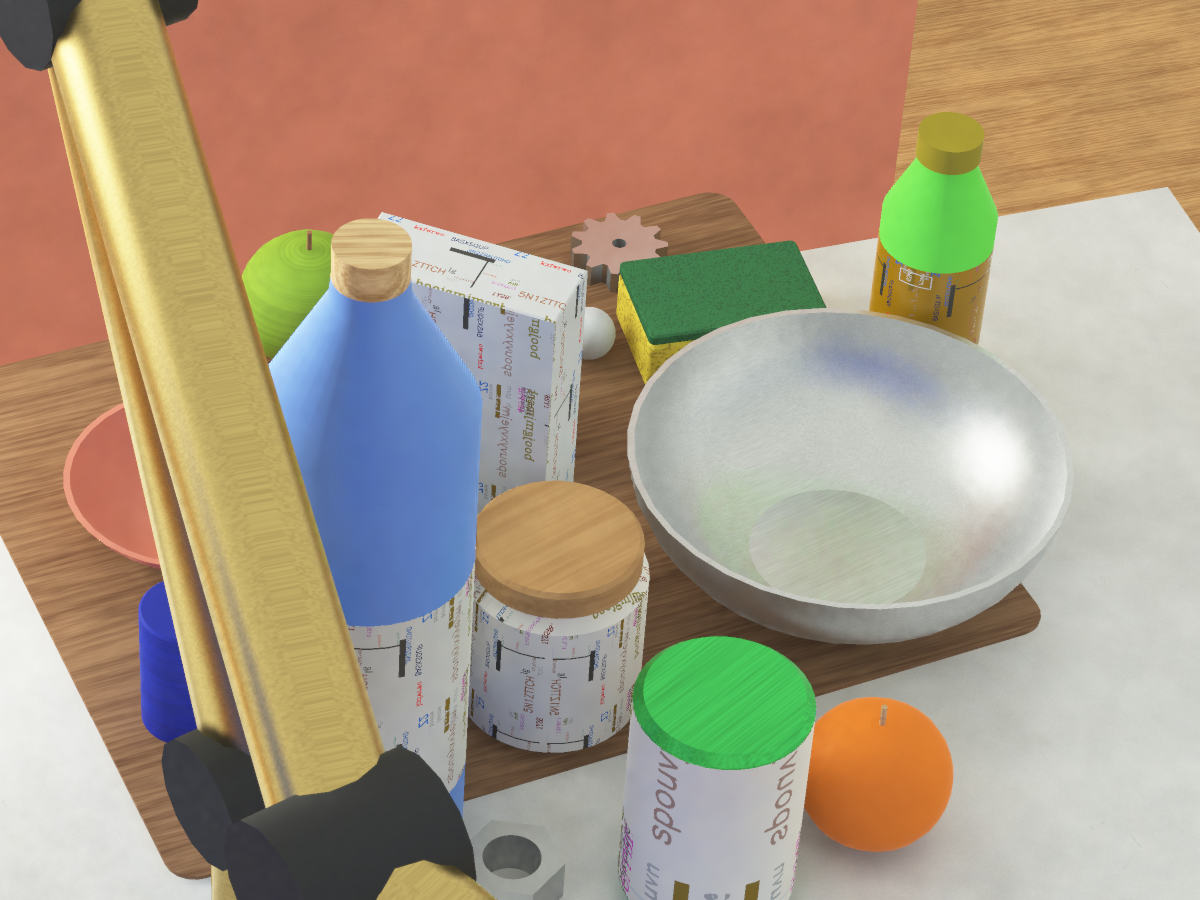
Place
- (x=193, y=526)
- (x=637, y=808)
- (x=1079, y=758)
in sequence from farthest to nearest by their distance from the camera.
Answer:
(x=1079, y=758) → (x=637, y=808) → (x=193, y=526)

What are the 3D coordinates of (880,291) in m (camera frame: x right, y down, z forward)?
(0.131, -0.074, 1.882)

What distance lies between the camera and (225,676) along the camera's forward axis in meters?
1.495

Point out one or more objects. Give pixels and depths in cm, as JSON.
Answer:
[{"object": "nut", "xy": [520, 855], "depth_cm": 168.6}, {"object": "sponge", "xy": [707, 295], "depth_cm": 192.2}]

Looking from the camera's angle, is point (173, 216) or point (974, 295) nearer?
point (173, 216)

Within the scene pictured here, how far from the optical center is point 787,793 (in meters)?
1.622

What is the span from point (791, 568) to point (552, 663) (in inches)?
6.84

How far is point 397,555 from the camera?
1.549m

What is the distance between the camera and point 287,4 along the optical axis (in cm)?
222.6

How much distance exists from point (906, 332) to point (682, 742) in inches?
13.32

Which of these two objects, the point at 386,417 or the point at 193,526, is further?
the point at 386,417

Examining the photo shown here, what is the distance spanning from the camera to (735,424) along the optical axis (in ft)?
6.136

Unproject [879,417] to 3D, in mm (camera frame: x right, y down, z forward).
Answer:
(130, -15, 1882)

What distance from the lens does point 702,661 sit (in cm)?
163.4

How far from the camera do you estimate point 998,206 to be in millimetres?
3079

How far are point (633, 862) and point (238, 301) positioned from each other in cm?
41.8

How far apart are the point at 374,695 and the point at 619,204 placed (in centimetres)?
84.8

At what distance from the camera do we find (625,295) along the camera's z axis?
1934mm
